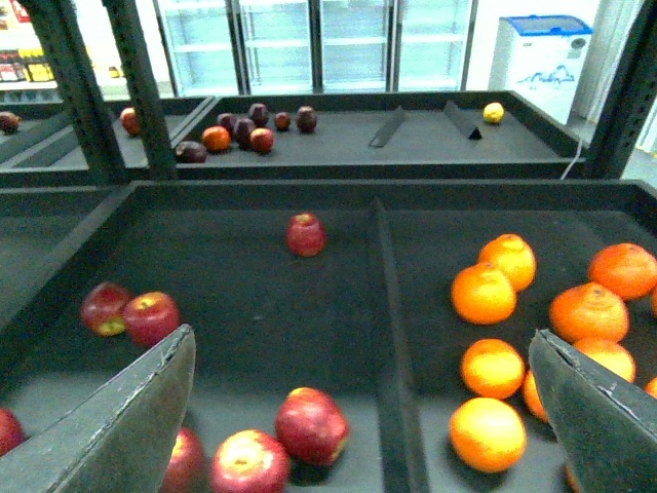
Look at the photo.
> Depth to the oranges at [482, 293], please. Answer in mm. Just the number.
605
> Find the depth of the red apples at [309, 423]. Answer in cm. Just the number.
43.8
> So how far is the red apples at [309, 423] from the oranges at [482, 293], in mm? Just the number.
325
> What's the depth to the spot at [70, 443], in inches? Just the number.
2.5
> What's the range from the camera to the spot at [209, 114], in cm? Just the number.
149.1
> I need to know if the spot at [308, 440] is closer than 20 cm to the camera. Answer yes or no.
no
